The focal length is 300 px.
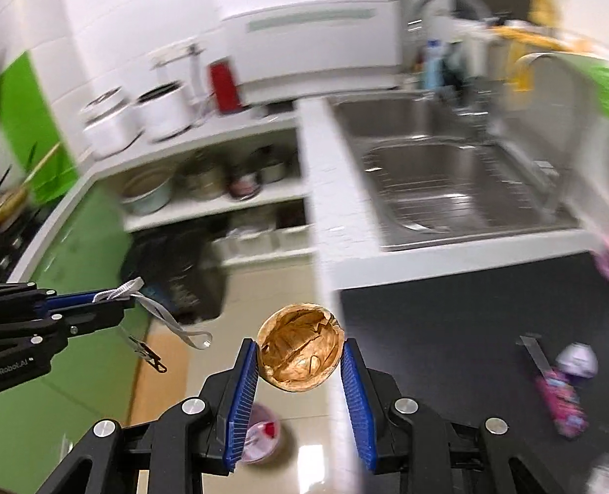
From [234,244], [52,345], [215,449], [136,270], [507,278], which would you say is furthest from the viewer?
[234,244]

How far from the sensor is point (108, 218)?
1.160 m

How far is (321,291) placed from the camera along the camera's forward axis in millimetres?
364

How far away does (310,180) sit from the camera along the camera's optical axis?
55.2 centimetres

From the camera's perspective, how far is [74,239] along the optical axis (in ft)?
2.982

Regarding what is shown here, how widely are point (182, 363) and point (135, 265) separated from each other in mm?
491

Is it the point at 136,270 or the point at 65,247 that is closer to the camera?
the point at 65,247

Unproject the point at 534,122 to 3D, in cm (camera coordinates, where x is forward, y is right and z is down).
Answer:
(50.9, 53.2, -30.7)

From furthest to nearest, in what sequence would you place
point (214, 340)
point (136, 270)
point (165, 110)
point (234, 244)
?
point (234, 244) → point (214, 340) → point (136, 270) → point (165, 110)

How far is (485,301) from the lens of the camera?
1.028ft

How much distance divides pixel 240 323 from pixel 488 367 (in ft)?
3.983

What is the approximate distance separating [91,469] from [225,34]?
1.035 m

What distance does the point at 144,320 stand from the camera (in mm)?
1348

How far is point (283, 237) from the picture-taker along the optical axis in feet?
4.732

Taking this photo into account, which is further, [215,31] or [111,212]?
[111,212]

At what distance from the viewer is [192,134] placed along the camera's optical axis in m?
1.073

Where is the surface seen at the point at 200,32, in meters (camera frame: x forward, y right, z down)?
(1.012, -0.436, -0.945)

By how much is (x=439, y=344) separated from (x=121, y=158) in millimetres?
1325

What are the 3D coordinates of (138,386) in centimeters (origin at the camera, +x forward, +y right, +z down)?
(113.4, -76.9, 63.0)

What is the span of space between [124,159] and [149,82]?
410mm

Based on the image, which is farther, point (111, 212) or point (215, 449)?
point (111, 212)

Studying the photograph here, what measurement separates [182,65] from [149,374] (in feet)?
4.684

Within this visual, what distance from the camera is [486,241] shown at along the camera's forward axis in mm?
384
